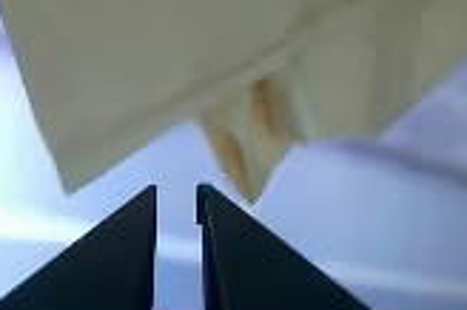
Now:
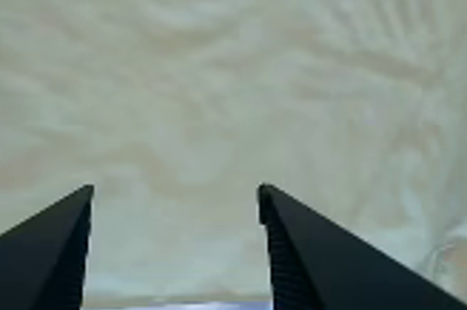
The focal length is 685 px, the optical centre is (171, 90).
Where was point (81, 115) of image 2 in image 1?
out of view
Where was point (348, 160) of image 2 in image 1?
[207, 33]
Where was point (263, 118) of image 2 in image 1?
out of view
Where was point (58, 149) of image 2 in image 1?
out of view
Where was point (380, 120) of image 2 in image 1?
out of view
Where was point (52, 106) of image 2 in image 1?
out of view
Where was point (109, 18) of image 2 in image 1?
out of view
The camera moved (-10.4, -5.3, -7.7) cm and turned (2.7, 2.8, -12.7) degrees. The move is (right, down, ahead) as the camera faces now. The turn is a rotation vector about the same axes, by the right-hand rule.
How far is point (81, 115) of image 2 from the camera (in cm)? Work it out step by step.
In image 1: out of view, so can't triangulate
Depth ≈ 30.6 cm
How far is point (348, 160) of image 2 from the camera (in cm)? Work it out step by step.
In image 1: (207, 33)
Lens distortion: small
Corrected for the turn = (207, 33) rotated by (-2.7, -2.8, 12.7) degrees = (182, 71)
Parallax in x = 182 - 348 = -166 px
Pixels from centre = 182 - 171 = 11 px
Depth = (focal length * move right - pixels from centre * move ahead) / parallax = (685 * (-10.4) - 11 * (-7.7)) / (-166) = (-7124 - (-84.7)) / (-166) = -7039.3 / (-166) = 42.4 cm
